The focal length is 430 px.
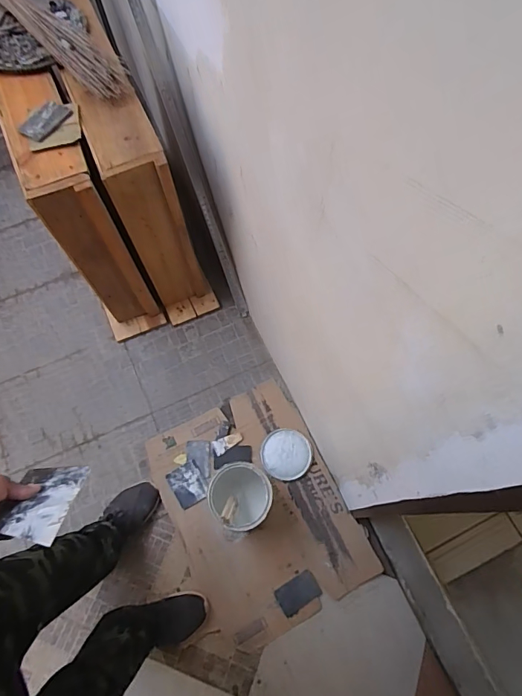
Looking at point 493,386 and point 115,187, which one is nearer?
point 493,386

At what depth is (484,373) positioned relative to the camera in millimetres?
416

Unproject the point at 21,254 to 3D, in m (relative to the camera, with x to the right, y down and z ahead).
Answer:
(-0.962, -0.376, 1.726)

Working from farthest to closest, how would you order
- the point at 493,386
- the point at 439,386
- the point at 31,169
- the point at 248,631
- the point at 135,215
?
the point at 248,631 > the point at 135,215 > the point at 31,169 > the point at 439,386 > the point at 493,386

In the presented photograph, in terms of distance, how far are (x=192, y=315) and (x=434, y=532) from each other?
3.660 ft

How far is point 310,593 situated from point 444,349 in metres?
1.036

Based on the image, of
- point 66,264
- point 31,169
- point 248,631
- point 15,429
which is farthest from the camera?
point 66,264

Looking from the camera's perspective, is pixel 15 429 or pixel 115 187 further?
pixel 15 429

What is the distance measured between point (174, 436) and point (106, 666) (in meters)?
0.637

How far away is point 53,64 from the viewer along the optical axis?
1.064m

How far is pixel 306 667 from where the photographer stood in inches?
46.93

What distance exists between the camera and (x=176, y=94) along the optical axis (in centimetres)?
122.8

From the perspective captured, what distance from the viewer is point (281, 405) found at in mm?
1441

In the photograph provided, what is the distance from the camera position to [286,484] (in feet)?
4.457

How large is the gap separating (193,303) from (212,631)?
3.437 ft

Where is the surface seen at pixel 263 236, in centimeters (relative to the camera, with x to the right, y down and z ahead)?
(0.7, -30.4, 116.5)

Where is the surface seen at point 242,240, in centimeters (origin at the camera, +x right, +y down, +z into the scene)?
(-5.5, -30.9, 123.5)

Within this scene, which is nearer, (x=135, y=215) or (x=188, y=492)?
(x=135, y=215)

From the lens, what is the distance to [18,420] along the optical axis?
1.489 metres

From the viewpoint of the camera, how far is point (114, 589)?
1255 millimetres

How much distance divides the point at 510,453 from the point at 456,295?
17.1cm

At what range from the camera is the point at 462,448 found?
519 millimetres

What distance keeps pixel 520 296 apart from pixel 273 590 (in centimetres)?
117.7
